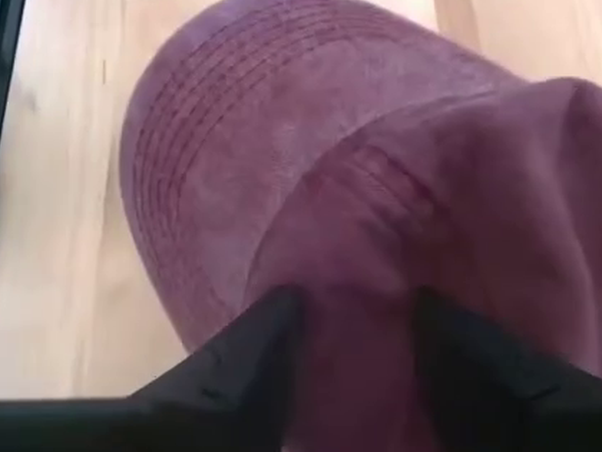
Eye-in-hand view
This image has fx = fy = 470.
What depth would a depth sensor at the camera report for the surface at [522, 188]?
about 3.7 inches

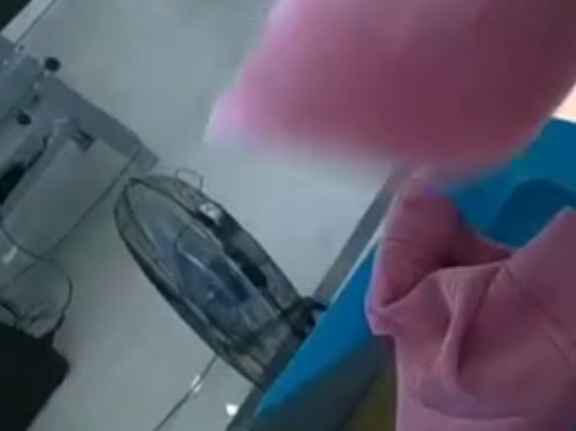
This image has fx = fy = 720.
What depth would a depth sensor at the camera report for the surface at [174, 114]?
about 124.6 inches

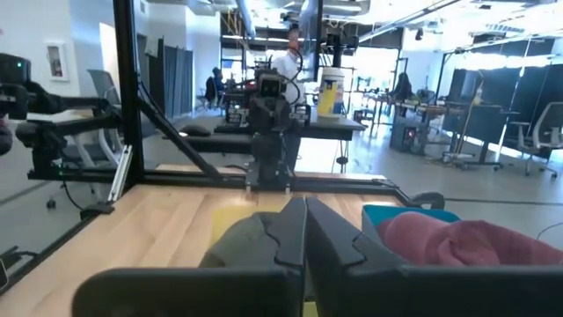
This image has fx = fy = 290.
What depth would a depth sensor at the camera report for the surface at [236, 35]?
about 192.2 inches

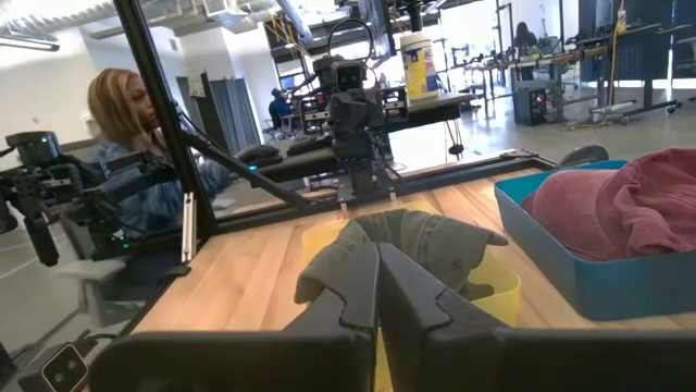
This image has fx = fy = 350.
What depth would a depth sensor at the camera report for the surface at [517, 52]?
about 176.0 inches

